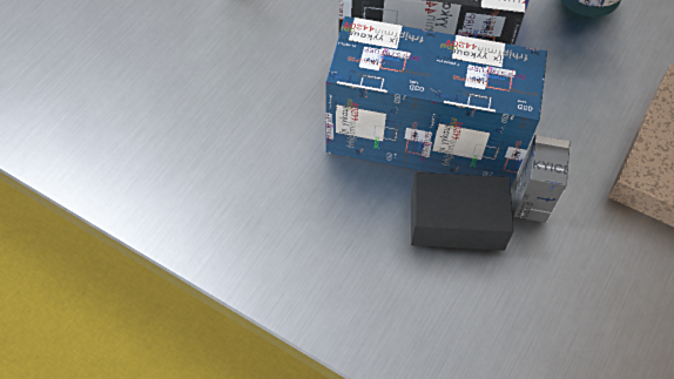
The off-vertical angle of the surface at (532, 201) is 0 deg.
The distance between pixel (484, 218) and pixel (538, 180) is 5.3 cm.
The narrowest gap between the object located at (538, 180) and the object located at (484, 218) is 0.9 cm.
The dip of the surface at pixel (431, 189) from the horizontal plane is 0 deg.
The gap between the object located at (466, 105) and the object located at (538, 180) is 0.5 cm.
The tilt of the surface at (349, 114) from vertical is 0 deg.
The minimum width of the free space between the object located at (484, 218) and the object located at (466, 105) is 1.2 cm.
